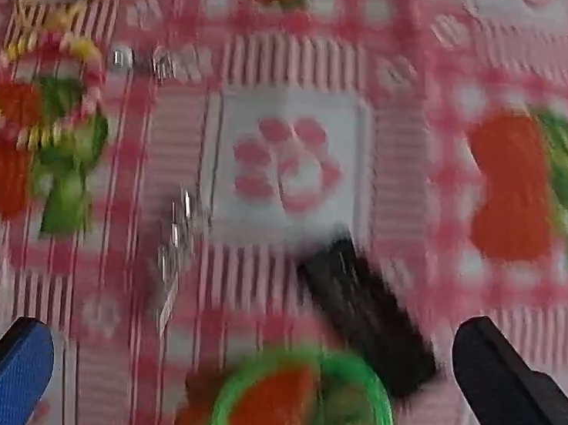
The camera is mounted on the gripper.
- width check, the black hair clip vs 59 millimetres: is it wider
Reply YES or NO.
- NO
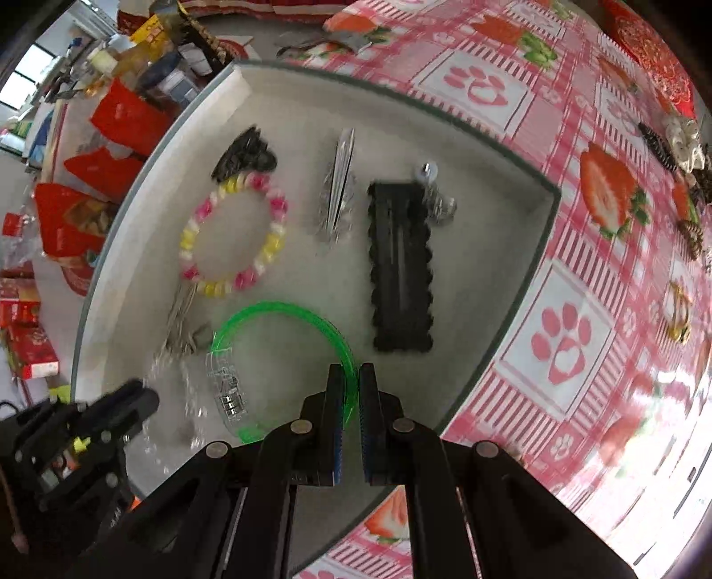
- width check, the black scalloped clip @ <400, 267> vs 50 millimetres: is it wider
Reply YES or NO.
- NO
